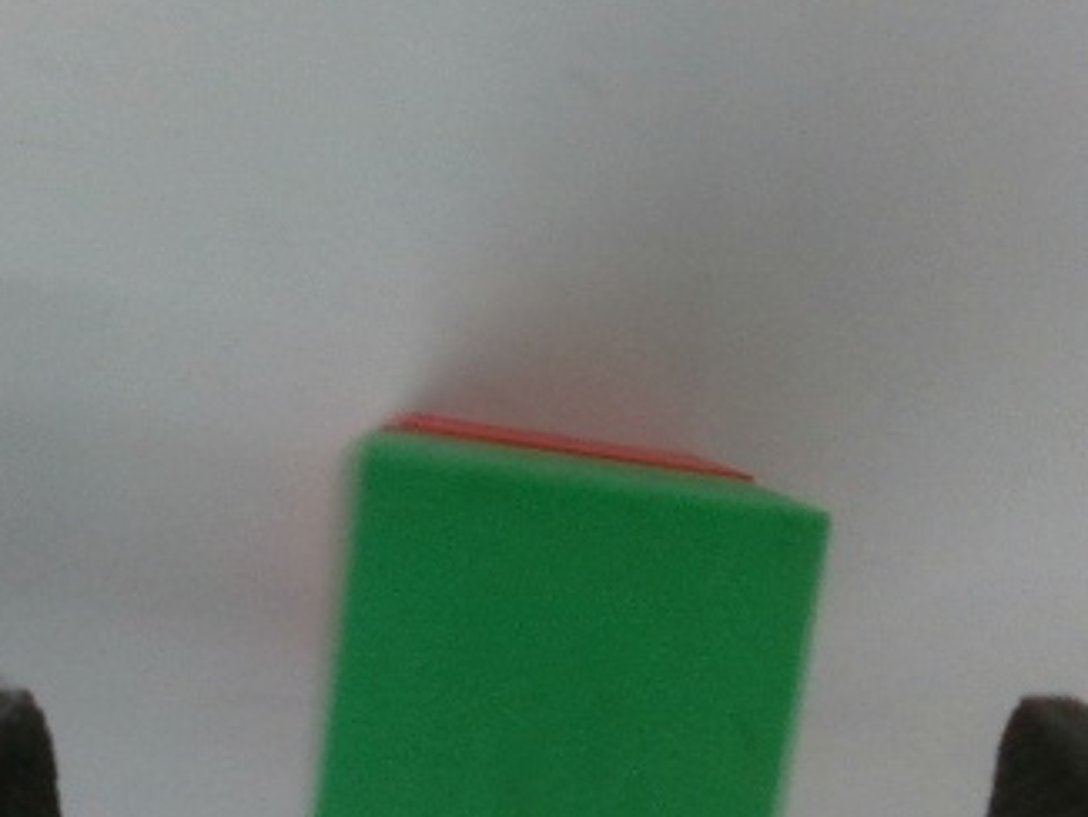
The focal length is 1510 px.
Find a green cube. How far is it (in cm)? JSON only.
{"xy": [584, 590], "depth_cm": 16.6}
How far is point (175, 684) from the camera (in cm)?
26.7
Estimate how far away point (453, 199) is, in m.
0.260
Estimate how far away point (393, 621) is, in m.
0.167
